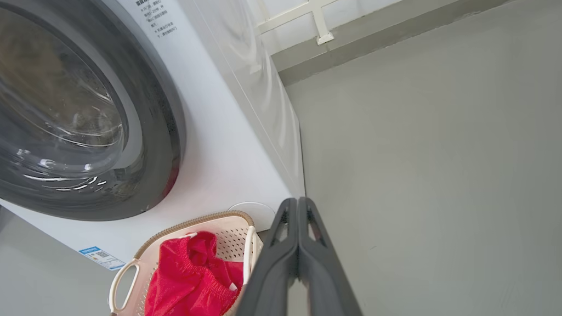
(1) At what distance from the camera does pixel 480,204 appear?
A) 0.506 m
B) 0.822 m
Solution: A
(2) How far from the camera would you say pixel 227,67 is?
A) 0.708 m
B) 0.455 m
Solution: B
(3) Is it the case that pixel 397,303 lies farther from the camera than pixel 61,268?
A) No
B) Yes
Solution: A
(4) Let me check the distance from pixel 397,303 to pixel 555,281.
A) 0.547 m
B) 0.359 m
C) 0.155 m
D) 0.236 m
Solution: D
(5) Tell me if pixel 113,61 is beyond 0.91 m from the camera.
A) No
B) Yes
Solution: A
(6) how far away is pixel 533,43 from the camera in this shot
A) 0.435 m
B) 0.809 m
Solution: B
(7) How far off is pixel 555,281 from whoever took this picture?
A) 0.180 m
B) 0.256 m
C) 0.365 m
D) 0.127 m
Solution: C
